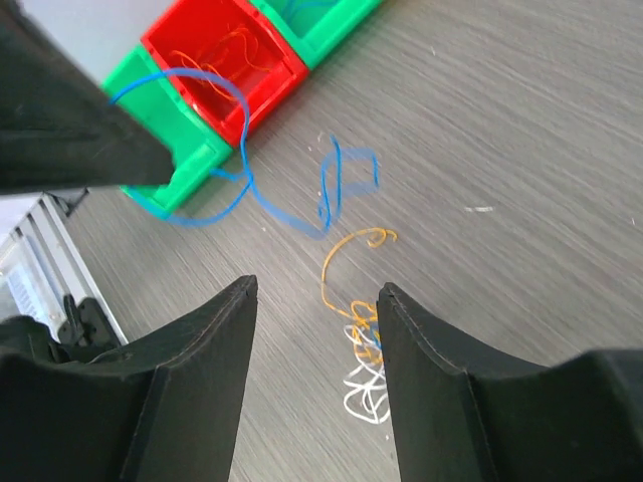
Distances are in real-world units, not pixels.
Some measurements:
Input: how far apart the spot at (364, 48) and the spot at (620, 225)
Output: 30.6 centimeters
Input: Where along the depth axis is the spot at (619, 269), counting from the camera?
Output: 29.9 centimeters
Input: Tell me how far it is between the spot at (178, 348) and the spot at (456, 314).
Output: 29.7 centimeters
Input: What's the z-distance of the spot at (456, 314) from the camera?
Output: 33.7 centimeters
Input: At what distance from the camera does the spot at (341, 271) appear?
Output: 38.7 centimeters
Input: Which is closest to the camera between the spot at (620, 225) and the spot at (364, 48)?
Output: the spot at (620, 225)
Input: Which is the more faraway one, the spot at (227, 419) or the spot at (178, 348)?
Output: the spot at (227, 419)
